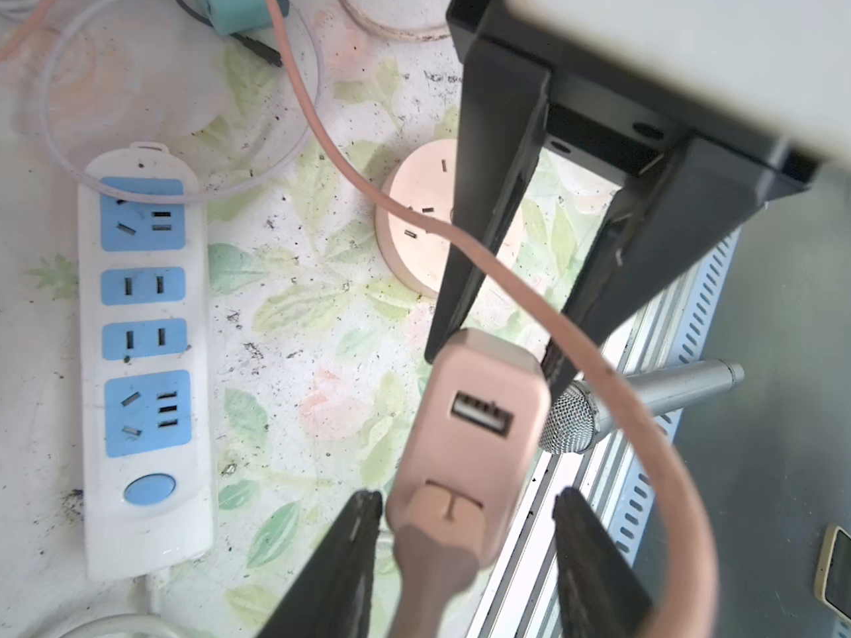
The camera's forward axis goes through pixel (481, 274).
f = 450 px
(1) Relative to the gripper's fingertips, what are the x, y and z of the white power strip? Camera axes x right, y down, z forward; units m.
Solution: (-0.160, -0.060, 0.126)
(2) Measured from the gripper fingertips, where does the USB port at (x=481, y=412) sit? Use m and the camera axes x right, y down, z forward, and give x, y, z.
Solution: (0.003, -0.022, -0.002)
